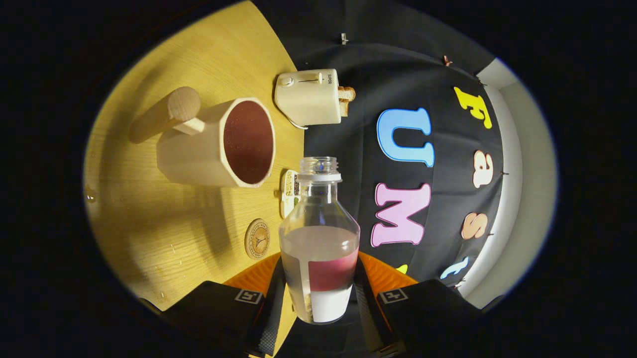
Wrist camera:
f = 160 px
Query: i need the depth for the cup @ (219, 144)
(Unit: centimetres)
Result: Somewhere near 7.0 centimetres.
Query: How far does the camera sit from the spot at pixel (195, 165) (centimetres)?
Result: It's 7.9 centimetres away.
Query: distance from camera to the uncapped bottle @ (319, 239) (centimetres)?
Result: Somewhere near 9.5 centimetres.
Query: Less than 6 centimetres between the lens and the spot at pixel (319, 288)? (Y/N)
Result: N.
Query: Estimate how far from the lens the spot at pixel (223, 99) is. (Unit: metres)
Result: The camera is 0.178 metres from the spot at pixel (223, 99).
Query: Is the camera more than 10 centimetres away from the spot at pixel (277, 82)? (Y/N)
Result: Y.
